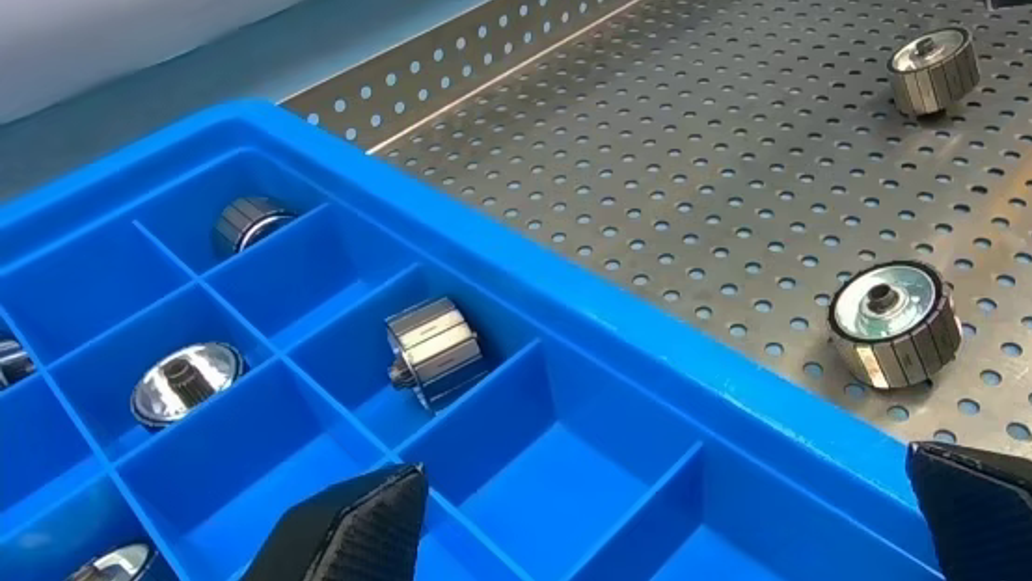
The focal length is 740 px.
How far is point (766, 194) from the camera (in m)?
0.332
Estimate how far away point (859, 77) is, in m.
0.395
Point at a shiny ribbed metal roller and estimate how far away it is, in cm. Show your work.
Pixel: (891, 317)
Opposite edges: (832, 342), (953, 309)
Span in the image = sqrt((953 - 832)^2 + (342 - 309)^2) = 125 px
True span ≈ 3.9 cm
Distance from the camera = focal length * true span / span in the image = 740 * 3.9 / 125 = 23.1 cm
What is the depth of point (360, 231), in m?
0.253
